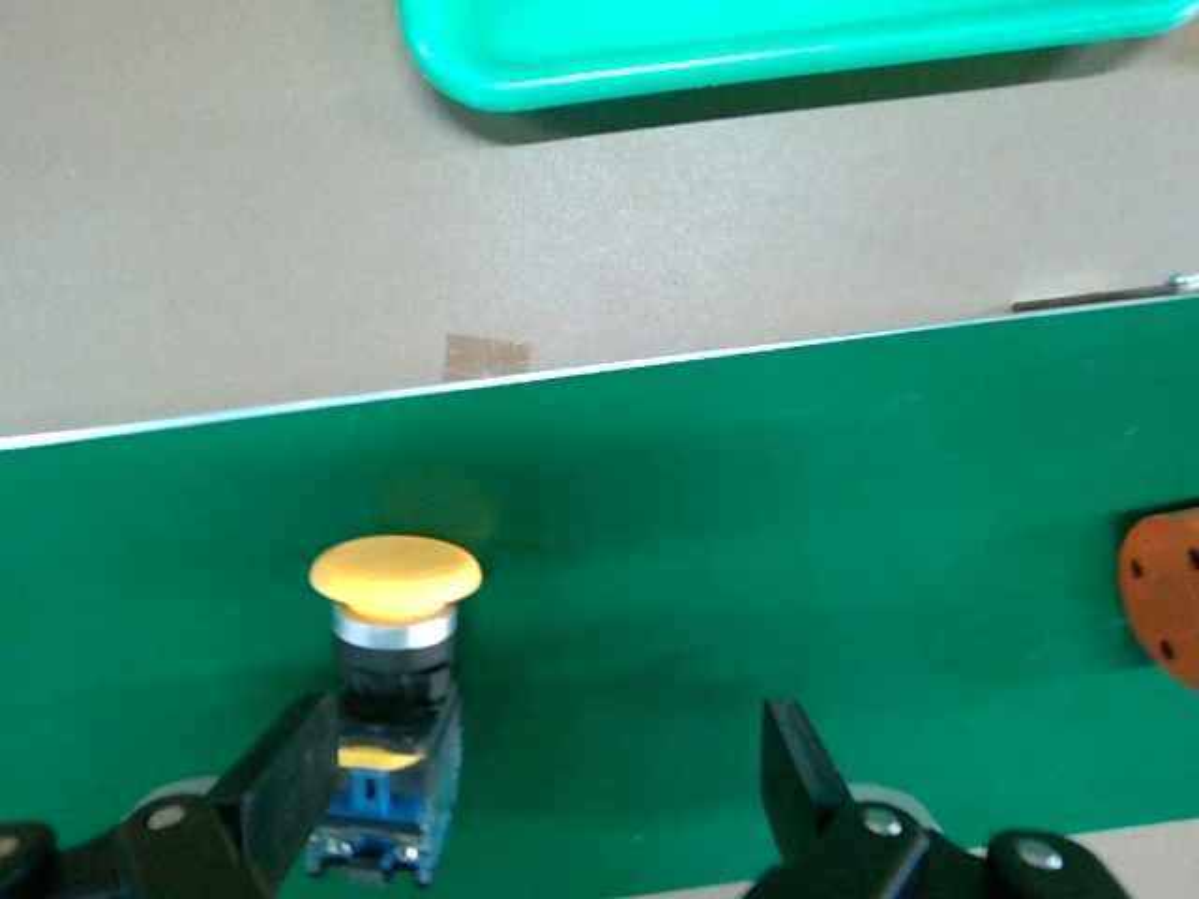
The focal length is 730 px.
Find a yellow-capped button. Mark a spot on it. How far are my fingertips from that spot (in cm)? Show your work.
Where the fingertips would meet: at (556, 716), depth: about 16.4 cm
Yellow-capped button: at (394, 579), depth: about 17.1 cm
Ahead = object depth - fingertip depth = 17.1 - 16.4 = 0.7 cm
Right of the fingertips: about -3.9 cm
Down from the fingertips: about -3.0 cm
Total distance = sqrt(ahead^2 + right^2 + down^2) = sqrt(0.7^2 + (-3.9)^2 + (-3.0)^2) = 5.0 cm
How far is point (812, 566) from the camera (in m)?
0.19
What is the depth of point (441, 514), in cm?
18.6
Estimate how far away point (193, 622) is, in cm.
18.8
